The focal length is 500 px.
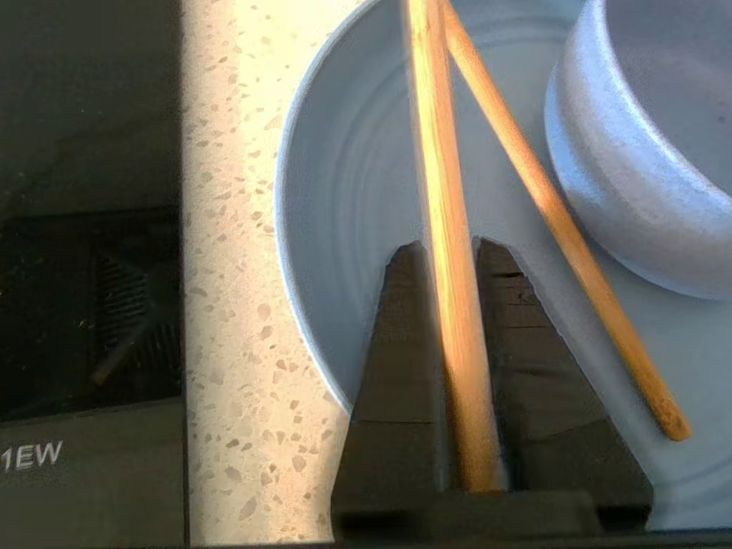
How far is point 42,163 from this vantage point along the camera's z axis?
0.515 ft

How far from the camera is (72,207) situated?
0.152 metres

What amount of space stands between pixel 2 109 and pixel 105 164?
0.127 ft

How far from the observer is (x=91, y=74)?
0.550ft

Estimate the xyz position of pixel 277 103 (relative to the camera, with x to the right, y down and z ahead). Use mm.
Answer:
(-28, -55, 164)

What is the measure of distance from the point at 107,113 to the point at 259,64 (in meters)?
0.050

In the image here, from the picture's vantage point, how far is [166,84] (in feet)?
0.544

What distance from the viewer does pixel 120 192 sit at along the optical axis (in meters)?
0.153

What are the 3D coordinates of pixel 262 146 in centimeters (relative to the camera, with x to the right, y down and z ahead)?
(-3.2, -4.0, 15.9)

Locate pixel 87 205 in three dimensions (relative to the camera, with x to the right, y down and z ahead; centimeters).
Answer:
(-8.1, -2.0, 15.2)

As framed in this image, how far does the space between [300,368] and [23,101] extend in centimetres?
12.2

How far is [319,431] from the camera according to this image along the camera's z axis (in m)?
0.131

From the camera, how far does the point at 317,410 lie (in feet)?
0.438

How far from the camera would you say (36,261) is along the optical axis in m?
0.146

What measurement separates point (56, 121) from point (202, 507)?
0.407ft

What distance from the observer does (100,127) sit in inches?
6.35
